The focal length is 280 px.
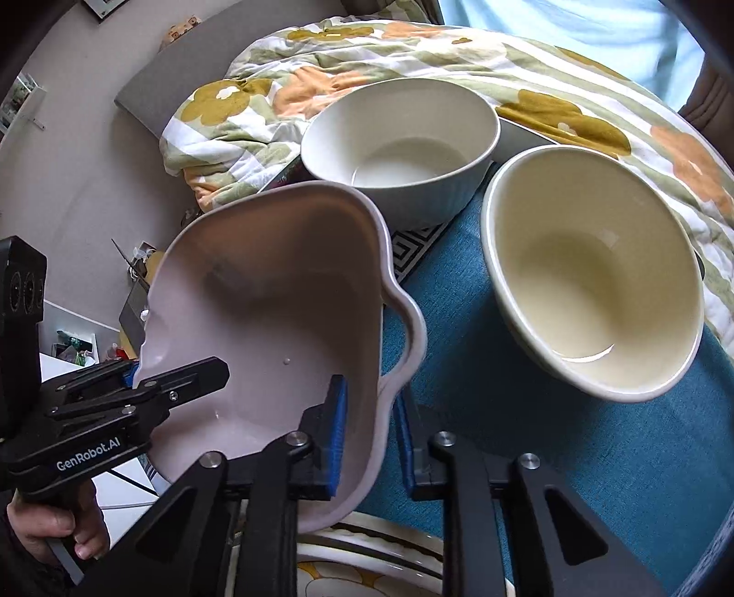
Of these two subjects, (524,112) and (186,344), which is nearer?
(186,344)

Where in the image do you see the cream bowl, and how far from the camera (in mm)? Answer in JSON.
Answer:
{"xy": [592, 275], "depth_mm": 117}

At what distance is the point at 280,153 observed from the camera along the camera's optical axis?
0.53 metres

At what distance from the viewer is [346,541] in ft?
0.28

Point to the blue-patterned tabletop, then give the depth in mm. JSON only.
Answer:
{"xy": [590, 452], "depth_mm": 98}

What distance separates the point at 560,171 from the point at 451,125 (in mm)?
82

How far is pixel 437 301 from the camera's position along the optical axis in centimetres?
14.8

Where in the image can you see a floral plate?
(367, 565)

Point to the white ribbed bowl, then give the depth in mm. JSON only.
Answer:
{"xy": [399, 137], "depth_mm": 176}

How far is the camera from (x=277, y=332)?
0.17 metres

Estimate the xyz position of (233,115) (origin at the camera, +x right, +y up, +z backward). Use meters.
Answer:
(-0.354, 0.520, -0.543)

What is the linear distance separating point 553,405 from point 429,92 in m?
0.20

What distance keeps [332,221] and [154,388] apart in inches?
4.70

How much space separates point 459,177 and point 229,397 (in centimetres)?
18.0

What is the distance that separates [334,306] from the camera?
16.1 cm

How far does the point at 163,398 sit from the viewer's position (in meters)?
0.11

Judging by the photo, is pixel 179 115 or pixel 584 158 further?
pixel 179 115

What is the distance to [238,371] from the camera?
0.17 meters

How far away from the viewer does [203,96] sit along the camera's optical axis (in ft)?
1.84

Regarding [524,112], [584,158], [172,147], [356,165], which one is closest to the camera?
[584,158]

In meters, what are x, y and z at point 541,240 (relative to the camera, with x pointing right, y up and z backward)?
(0.088, 0.037, -0.120)
